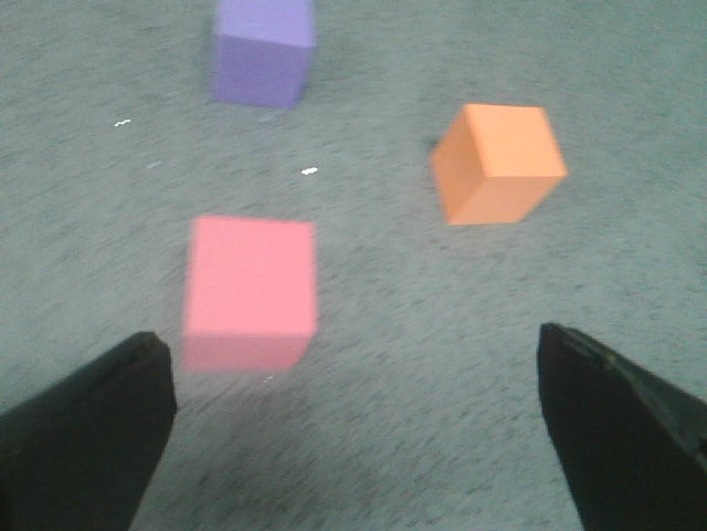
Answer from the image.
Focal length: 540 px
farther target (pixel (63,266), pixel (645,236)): pixel (645,236)
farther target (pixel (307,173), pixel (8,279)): pixel (307,173)
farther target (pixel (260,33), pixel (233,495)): pixel (260,33)
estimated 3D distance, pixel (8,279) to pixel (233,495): 16.4 cm
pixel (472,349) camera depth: 35.1 cm
